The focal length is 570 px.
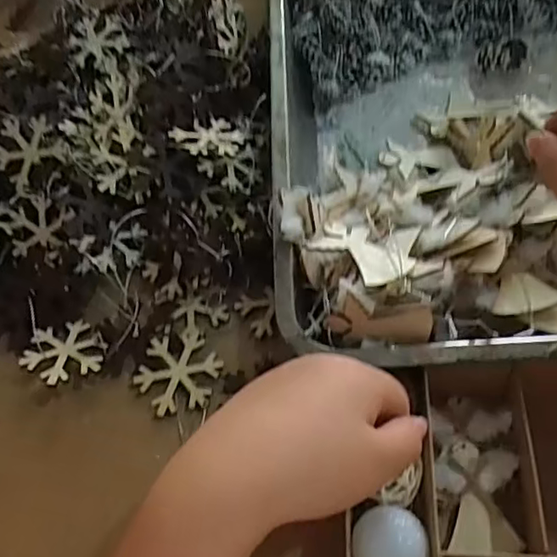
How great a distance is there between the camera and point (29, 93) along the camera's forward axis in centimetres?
44.4

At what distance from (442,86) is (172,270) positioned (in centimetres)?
28.4

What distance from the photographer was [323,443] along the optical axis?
238mm

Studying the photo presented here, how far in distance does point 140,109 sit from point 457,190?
0.803 feet

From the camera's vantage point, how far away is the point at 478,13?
50.6cm

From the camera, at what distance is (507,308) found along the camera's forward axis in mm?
341

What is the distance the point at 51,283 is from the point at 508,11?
0.458 meters

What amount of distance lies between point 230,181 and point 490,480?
0.262 m

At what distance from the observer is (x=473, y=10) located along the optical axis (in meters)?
0.505

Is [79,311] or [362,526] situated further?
[79,311]

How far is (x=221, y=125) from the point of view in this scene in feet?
1.471

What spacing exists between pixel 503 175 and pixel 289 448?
24.7cm

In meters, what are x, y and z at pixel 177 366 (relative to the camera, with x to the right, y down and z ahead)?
(-0.066, 0.058, 0.373)

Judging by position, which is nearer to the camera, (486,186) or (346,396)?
(346,396)

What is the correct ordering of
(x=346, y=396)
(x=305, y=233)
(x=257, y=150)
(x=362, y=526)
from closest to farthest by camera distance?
(x=346, y=396)
(x=362, y=526)
(x=305, y=233)
(x=257, y=150)

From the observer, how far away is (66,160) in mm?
416

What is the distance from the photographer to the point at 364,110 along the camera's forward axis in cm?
49.0

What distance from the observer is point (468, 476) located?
1.044 ft

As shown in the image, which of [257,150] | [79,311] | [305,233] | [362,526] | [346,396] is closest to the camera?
[346,396]

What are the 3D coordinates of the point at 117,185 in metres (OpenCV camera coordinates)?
(-0.117, -0.067, 0.413)

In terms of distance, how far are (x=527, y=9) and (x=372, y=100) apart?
0.564 ft

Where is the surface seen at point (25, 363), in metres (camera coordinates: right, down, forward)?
(-0.163, 0.055, 0.368)

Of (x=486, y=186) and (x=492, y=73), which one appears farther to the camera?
(x=492, y=73)
